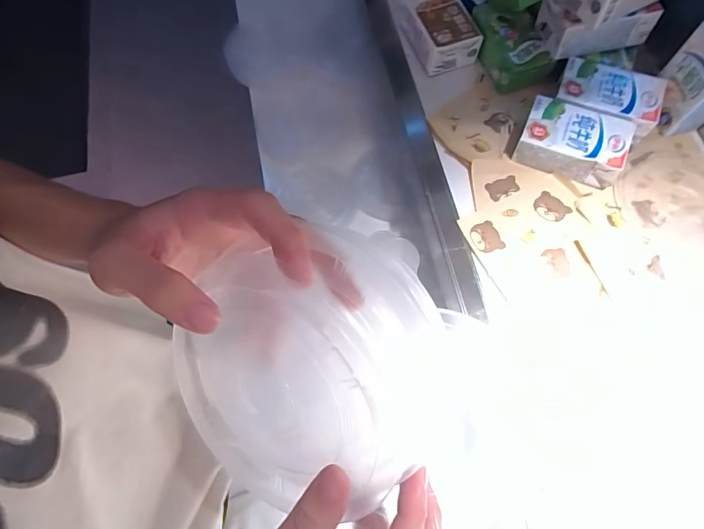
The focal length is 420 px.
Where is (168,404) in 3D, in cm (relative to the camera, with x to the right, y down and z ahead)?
(-13.3, 10.1, 30.6)

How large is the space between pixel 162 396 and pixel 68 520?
0.094 metres

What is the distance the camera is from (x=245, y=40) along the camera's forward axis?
0.706 meters

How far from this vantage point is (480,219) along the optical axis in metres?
0.463

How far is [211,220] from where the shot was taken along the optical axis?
0.656ft

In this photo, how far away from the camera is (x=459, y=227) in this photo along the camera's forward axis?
457 mm

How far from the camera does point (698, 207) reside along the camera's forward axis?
442 mm

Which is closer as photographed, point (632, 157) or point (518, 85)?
point (632, 157)

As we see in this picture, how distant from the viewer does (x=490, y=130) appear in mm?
508

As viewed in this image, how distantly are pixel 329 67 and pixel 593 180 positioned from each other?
43.8 centimetres

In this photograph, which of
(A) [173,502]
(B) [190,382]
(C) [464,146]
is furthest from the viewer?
(C) [464,146]

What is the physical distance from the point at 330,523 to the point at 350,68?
652 millimetres

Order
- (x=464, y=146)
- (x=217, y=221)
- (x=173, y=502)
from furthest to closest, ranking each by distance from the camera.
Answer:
(x=464, y=146)
(x=173, y=502)
(x=217, y=221)

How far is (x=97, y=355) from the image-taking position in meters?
0.254

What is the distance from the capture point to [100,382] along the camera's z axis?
0.839 ft

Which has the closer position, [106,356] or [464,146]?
[106,356]

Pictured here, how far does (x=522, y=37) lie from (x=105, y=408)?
565 mm

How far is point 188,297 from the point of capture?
7.54 inches

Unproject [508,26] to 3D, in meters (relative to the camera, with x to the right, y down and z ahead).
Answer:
(0.193, -0.293, 0.519)

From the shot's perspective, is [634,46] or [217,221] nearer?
[217,221]

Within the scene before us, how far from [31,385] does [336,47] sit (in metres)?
0.652

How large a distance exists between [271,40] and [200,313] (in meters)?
0.662

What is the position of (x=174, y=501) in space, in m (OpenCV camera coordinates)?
(-0.120, 0.161, 0.287)
